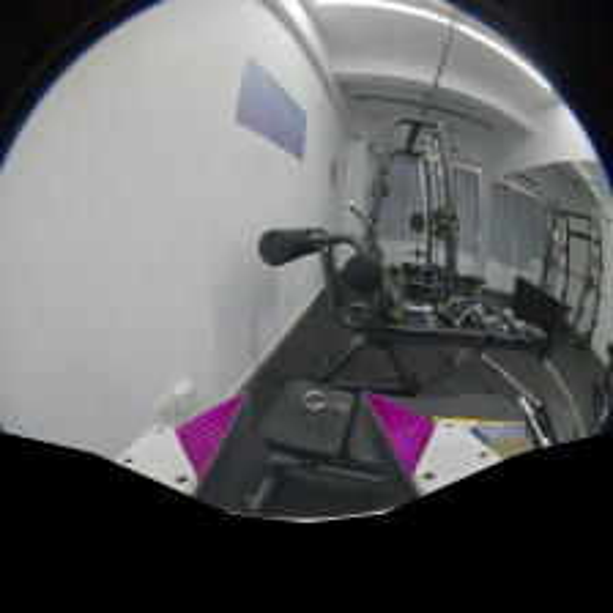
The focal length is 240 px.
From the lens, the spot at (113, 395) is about 20.0 inches away.
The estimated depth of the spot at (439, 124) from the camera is 64.2 inches.
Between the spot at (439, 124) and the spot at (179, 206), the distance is 101.6 inches.
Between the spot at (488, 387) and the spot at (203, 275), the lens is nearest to the spot at (203, 275).
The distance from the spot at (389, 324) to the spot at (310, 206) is 60.0 inches.
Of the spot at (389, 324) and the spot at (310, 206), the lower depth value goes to the spot at (389, 324).
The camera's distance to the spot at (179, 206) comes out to 27.5 inches.
